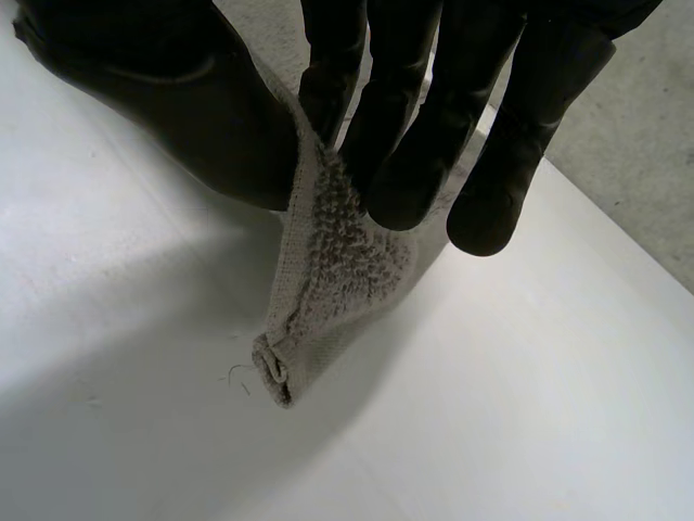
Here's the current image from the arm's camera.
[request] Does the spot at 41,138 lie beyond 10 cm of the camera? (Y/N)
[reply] Y
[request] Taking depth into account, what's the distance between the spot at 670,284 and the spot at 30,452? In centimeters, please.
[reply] About 59 cm apart.
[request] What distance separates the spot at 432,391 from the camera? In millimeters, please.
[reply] Looks like 175 mm.
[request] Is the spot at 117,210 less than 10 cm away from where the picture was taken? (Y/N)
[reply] N
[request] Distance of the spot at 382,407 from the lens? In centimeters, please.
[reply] Roughly 16 cm from the viewpoint.
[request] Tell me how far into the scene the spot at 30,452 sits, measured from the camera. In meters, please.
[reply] Roughly 0.10 m.
